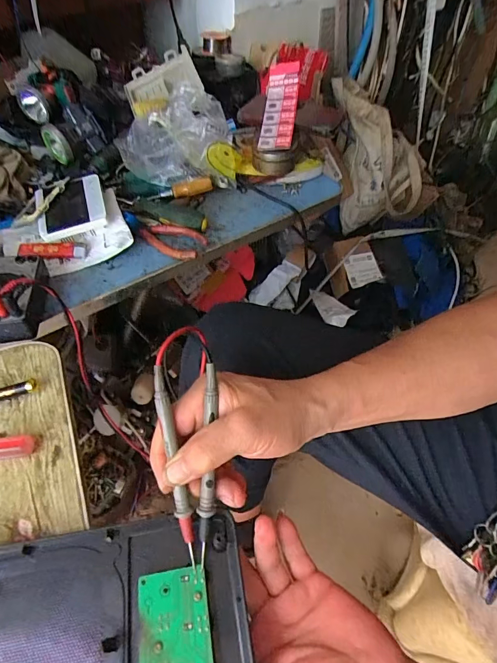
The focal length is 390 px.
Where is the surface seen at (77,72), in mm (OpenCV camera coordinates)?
(-293, -443, 667)

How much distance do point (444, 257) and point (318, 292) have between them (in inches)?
15.65

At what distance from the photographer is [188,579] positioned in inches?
10.79

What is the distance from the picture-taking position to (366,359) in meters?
0.33

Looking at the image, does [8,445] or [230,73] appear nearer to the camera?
[8,445]

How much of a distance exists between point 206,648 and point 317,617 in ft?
0.28

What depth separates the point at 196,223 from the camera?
55.5 cm

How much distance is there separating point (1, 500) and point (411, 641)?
618 mm

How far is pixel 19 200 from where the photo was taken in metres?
0.57

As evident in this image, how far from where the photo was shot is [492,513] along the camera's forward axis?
0.38 meters

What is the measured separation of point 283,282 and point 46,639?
75.6 centimetres

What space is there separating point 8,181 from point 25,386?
339 mm

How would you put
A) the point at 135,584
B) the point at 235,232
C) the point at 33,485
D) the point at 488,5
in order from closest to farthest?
the point at 135,584 → the point at 33,485 → the point at 235,232 → the point at 488,5

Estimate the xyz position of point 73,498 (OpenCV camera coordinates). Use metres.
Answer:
(-0.145, 0.138, 0.317)

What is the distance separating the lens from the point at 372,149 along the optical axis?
0.81 m

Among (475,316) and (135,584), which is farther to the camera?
(475,316)

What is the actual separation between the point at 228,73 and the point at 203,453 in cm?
73.4

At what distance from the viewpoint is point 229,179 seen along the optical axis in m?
0.61

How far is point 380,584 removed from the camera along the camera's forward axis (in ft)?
2.31

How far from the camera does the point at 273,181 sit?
2.123ft

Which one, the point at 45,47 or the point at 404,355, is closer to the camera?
the point at 404,355

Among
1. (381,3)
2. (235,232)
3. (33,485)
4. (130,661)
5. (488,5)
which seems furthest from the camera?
(488,5)

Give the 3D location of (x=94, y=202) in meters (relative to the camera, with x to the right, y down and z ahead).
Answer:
(-0.204, -0.170, 0.511)
